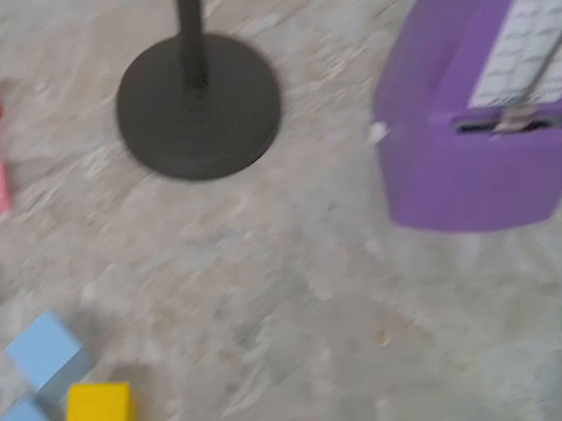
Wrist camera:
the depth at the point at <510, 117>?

0.306 metres

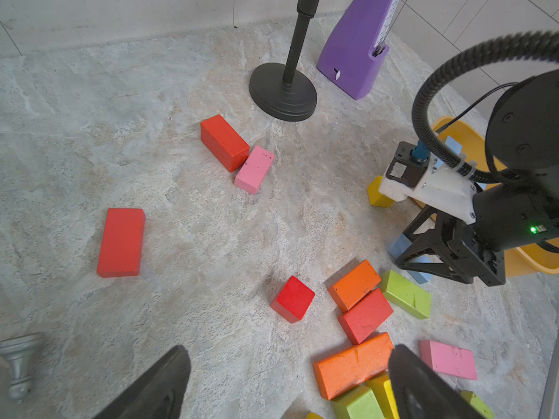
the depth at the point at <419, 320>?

0.263 metres

